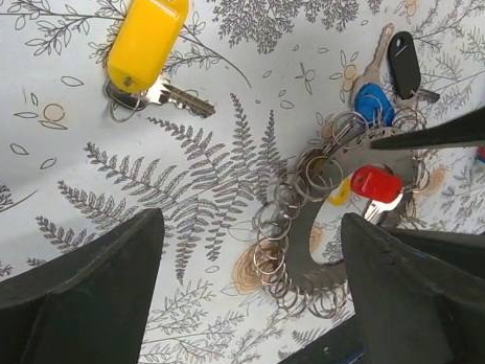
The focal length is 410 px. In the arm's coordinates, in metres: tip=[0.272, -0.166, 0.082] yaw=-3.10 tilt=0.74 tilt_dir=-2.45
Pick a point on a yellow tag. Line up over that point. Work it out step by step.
Yellow tag: at (156, 16)
Spot straight below the gripper: (170, 159)
Offset right in the image ≈ -0.002 m
Offset up in the image ≈ 0.066 m
Image right, in the arm's axes = (cos(yaw), sin(yaw)) = (cos(-3.10), sin(-3.10)) = (-0.999, -0.042)
Image up, in the arm's axes = (-sin(yaw), cos(yaw)) = (0.042, -0.999)
Move = offset right × image right + offset up × image up = -0.002 × (-0.999, -0.042) + 0.066 × (0.042, -0.999) = (0.005, -0.066) m
Target = tip + move = (0.272, -0.166) + (0.005, -0.066) = (0.277, -0.232) m
Length of the move = √(0.005² + (-0.066)²) = 0.066 m
Lined up before the move (within 0.02 m)? 0.066 ≥ 0.02, so no
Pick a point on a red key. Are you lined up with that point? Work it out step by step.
Red key: at (372, 183)
Spot straight below the gripper: (170, 159)
Offset right in the image ≈ 0.143 m
Offset up in the image ≈ -0.052 m
Image right, in the arm's axes = (cos(yaw), sin(yaw)) = (cos(-3.10), sin(-3.10)) = (-0.999, -0.042)
Image up, in the arm's axes = (-sin(yaw), cos(yaw)) = (0.042, -0.999)
Move = offset right × image right + offset up × image up = 0.143 × (-0.999, -0.042) + (-0.052) × (0.042, -0.999) = (-0.145, 0.046) m
Target = tip + move = (0.272, -0.166) + (-0.145, 0.046) = (0.127, -0.120) m
Length of the move = √((-0.145)² + 0.046²) = 0.152 m
Lined up (within 0.02 m)? 0.152 ≥ 0.02, so no
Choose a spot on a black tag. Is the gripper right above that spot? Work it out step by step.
Black tag: at (402, 59)
Spot straight below the gripper: (170, 159)
Offset right in the image ≈ 0.160 m
Offset up in the image ≈ 0.031 m
Image right, in the arm's axes = (cos(yaw), sin(yaw)) = (cos(-3.10), sin(-3.10)) = (-0.999, -0.042)
Image up, in the arm's axes = (-sin(yaw), cos(yaw)) = (0.042, -0.999)
Move = offset right × image right + offset up × image up = 0.160 × (-0.999, -0.042) + 0.031 × (0.042, -0.999) = (-0.159, -0.038) m
Target = tip + move = (0.272, -0.166) + (-0.159, -0.038) = (0.113, -0.204) m
Length of the move = √((-0.159)² + (-0.038)²) = 0.163 m
Lined up (within 0.02 m)? 0.163 ≥ 0.02, so no
